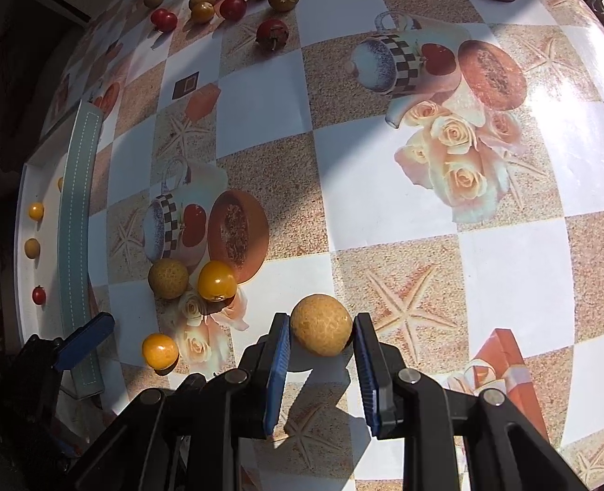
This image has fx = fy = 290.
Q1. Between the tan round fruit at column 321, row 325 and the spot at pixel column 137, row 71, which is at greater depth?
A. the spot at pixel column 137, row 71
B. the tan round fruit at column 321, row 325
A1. A.

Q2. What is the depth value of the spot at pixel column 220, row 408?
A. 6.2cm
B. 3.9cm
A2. A.

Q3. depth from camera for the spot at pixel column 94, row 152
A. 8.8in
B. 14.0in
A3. A.

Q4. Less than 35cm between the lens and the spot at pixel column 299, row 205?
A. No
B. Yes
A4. B.

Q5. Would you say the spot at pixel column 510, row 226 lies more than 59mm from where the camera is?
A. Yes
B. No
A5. A.

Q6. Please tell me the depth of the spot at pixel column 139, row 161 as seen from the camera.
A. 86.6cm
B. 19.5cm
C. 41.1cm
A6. B.

